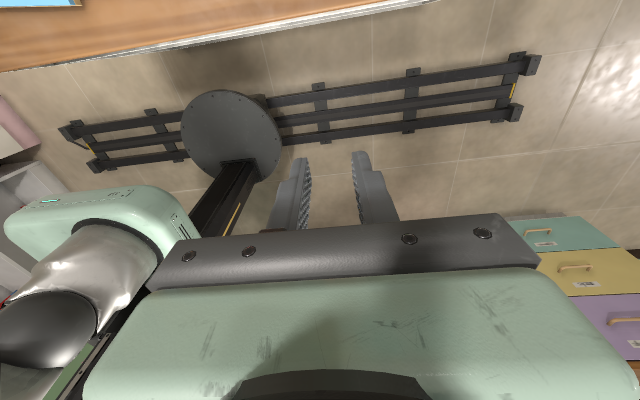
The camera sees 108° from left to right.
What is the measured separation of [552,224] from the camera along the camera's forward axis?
1299mm

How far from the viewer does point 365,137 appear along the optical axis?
1.190 metres

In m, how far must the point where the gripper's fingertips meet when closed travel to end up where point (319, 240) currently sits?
0.095

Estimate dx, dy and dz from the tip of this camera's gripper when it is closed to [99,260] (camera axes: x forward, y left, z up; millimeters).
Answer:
(218, 369, -122)

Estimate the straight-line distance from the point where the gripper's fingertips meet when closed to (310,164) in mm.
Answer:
1145

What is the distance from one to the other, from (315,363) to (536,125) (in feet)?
5.127

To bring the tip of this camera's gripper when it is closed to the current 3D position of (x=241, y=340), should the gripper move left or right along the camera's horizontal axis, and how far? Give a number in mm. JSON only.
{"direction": "left", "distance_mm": 25}

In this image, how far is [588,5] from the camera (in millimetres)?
864

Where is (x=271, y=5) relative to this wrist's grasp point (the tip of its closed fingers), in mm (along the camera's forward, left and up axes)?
(127, 68, 220)

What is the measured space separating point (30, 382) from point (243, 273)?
0.431 m

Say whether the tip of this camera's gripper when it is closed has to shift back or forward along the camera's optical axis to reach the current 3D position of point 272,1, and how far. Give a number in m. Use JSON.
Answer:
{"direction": "forward", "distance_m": 0.125}

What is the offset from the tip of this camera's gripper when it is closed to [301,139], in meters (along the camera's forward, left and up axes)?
(1.003, 0.101, 0.281)

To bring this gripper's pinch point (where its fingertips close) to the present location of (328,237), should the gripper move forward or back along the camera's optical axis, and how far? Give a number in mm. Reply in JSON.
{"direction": "back", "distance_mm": 87}

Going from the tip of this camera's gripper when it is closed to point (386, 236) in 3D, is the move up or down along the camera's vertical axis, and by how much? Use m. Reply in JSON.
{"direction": "down", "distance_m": 0.034}

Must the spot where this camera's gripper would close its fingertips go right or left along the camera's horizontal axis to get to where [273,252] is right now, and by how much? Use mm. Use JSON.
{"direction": "left", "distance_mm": 22}

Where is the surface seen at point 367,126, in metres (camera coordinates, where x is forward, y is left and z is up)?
(1.126, -0.231, 0.357)

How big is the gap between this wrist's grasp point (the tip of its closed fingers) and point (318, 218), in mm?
1372

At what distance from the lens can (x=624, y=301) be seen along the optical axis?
0.940 m

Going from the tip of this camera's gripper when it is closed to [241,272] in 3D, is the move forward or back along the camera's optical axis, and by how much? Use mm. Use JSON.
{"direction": "back", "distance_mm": 94}

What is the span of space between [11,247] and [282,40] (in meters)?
1.926
